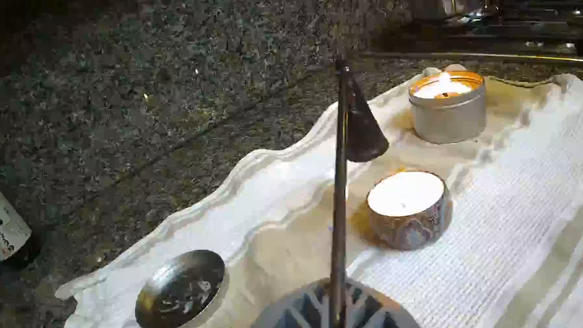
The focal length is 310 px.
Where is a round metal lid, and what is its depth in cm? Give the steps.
Position in the image: (174, 300)
Opposite edges: (138, 323), (224, 266)
Size in the image = √((224 - 138)² + (323 - 266)²) = 103 px
Physical size ≈ 8.1 cm
Distance = focal length × physical size / size in the image = 310 × 8.1 / 103 = 24.4 cm
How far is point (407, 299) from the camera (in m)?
0.196
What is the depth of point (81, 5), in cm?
39.5
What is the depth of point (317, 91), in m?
0.602
